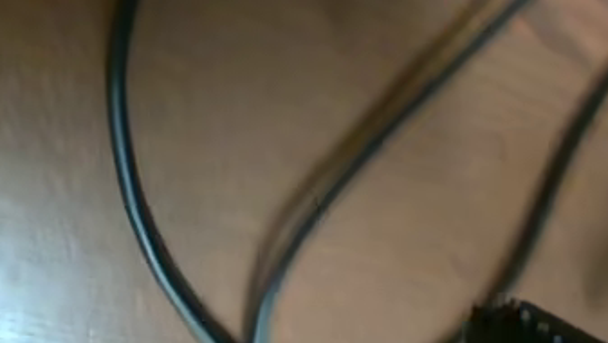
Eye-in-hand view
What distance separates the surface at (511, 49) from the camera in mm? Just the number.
185
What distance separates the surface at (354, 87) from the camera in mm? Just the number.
162
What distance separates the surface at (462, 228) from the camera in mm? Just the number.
193
